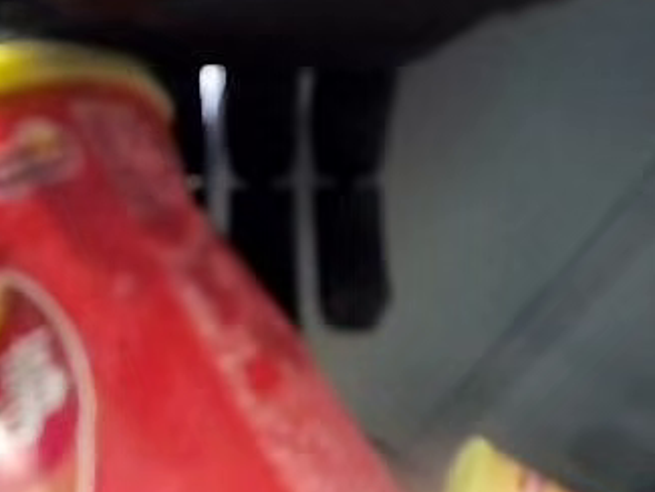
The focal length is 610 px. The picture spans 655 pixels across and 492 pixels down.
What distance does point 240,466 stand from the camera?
70mm

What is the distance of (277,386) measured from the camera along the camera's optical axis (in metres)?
0.077

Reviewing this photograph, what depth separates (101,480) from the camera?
6.7cm

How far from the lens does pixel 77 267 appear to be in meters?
0.071

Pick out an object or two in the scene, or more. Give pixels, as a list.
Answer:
- red can (194,446)

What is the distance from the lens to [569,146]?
1.631 feet

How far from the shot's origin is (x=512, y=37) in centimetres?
46.0

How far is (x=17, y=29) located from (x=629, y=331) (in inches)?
22.63

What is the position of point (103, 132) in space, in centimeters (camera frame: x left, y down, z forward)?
(3.0, -1.5, 7.8)

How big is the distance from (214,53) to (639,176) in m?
0.484

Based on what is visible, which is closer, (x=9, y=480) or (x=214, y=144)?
(x=9, y=480)

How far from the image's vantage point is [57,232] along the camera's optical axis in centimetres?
7.1

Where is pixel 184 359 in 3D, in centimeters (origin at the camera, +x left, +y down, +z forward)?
(1.7, 1.3, 7.1)

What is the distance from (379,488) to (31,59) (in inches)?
2.84

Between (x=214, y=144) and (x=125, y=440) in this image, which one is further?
(x=214, y=144)

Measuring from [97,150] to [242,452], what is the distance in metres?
0.042

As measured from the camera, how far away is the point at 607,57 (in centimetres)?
45.5

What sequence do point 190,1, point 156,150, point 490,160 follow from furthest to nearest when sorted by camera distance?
point 490,160
point 156,150
point 190,1
